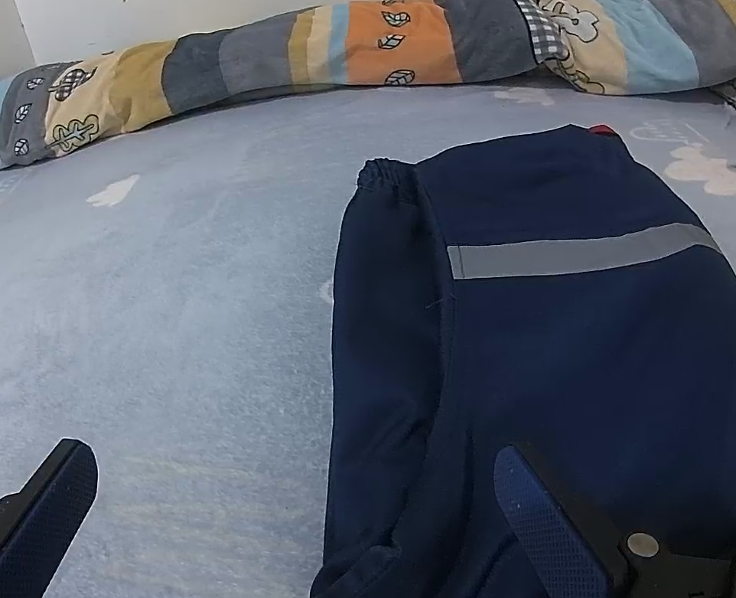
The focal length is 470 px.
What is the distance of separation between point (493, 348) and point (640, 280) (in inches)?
4.05

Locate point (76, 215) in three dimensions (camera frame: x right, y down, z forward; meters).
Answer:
(-0.365, -0.109, 0.505)

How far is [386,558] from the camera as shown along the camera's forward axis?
5.55 inches

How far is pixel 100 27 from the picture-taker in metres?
1.005

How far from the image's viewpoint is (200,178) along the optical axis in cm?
52.1

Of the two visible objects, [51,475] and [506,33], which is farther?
[506,33]

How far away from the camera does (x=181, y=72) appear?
665 millimetres

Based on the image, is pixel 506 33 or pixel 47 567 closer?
pixel 47 567

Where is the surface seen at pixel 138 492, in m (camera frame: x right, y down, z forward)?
(-0.124, 0.109, 0.222)

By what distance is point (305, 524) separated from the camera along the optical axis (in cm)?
20.7

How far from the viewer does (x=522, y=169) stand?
31.4 centimetres

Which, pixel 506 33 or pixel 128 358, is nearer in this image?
pixel 128 358

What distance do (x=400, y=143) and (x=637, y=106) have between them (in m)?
0.380

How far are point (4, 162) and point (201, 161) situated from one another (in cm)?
55.5

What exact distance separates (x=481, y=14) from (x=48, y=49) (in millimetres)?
1235

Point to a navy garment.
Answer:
[546,344]

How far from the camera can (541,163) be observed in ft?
1.039

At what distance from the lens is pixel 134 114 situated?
700 millimetres

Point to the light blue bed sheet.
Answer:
[148, 313]
